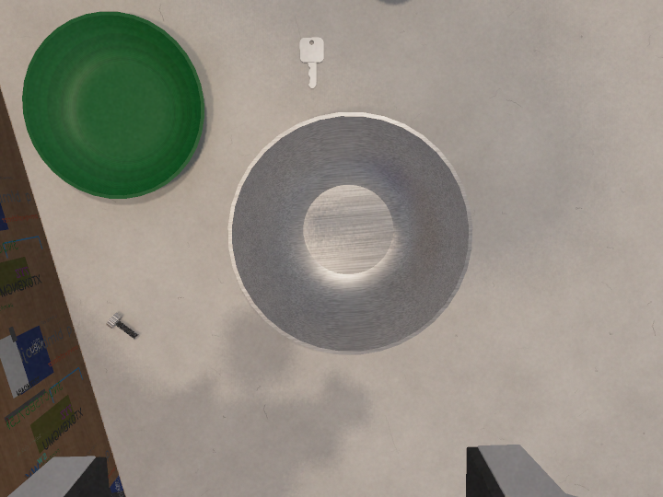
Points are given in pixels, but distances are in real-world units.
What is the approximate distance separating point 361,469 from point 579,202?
1.059 feet

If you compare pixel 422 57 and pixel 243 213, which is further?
pixel 422 57

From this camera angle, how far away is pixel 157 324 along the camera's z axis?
1.562 ft

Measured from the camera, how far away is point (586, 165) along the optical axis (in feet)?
1.486

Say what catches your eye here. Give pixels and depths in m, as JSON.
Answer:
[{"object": "bowl", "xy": [350, 233], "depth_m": 0.459}, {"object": "bolt", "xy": [121, 325], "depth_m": 0.466}, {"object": "key", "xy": [312, 56], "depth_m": 0.440}]

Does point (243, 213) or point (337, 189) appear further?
point (337, 189)

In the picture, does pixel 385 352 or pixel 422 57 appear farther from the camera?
pixel 385 352

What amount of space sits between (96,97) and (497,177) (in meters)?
0.360

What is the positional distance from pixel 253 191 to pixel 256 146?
0.058 m

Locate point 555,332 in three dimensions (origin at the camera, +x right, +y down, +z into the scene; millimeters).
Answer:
(208, 78, 474)

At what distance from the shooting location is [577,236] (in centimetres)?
46.2

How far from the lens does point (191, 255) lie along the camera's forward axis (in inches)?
18.38

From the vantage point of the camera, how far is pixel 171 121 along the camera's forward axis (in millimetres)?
447

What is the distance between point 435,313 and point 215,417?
0.772 feet

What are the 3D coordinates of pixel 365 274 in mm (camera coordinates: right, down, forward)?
(30, 24, 463)

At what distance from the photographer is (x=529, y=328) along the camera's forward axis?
18.65 inches

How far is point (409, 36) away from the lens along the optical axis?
439 mm

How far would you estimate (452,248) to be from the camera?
421 millimetres
